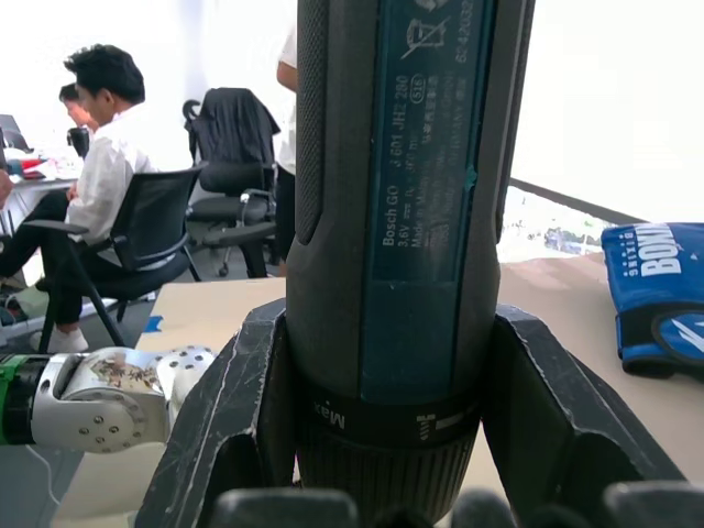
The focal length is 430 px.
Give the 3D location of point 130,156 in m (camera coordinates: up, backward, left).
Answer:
(0.341, -1.416, 0.740)

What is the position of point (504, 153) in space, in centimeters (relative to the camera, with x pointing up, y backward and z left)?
(1.5, -6.2, -2.2)

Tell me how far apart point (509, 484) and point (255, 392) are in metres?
0.045

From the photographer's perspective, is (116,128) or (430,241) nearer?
(430,241)

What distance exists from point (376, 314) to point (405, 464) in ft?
0.094

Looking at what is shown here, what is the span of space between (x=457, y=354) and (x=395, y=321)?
0.50 inches

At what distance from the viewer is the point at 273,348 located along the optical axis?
0.070 m

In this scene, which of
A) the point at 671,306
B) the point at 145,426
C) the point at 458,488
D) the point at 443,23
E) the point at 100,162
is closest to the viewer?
the point at 443,23

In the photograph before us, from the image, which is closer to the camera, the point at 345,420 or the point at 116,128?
the point at 345,420

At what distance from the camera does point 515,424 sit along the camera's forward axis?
0.224ft

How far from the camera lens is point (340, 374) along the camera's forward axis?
6.9 centimetres

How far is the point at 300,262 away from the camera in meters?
0.069

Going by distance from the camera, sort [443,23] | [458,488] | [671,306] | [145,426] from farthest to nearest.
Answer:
[671,306] → [145,426] → [458,488] → [443,23]

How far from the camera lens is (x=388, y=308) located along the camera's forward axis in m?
0.064

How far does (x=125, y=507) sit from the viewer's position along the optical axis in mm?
293

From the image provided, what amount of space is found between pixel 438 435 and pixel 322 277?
0.110ft

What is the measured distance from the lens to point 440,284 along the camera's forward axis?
64 millimetres

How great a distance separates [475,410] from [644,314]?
0.506 metres

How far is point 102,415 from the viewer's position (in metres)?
0.260

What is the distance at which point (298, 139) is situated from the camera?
0.067 m

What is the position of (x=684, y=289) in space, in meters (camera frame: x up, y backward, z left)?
(-0.034, -0.484, -0.372)

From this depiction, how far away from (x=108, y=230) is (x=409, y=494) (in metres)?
1.579
